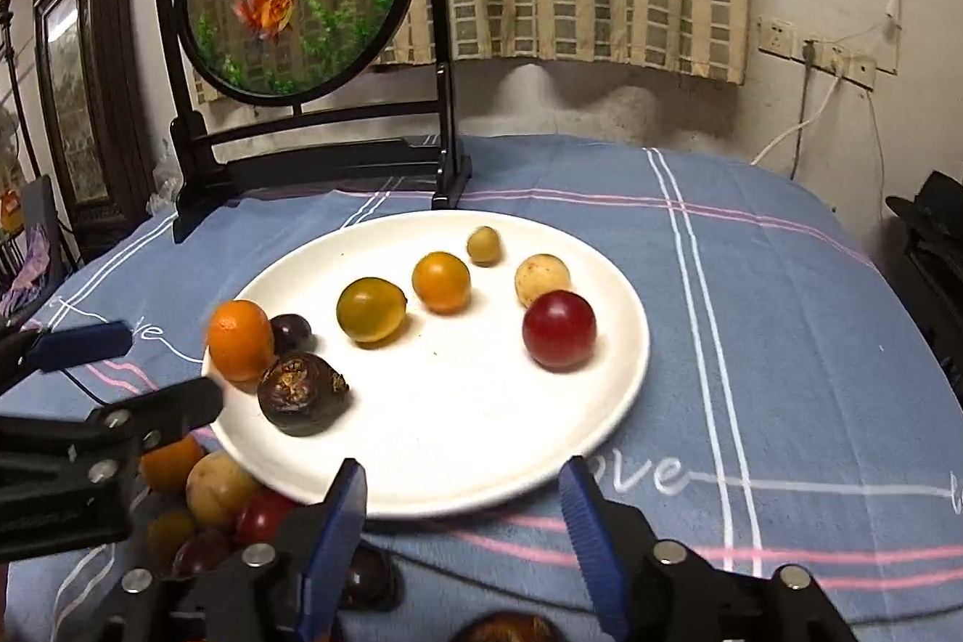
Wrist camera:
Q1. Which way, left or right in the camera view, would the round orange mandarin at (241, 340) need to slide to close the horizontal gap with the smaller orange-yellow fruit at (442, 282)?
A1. right

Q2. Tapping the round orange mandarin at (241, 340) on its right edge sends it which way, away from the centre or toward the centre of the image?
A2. away from the centre

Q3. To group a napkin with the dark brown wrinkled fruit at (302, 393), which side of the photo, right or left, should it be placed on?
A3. left

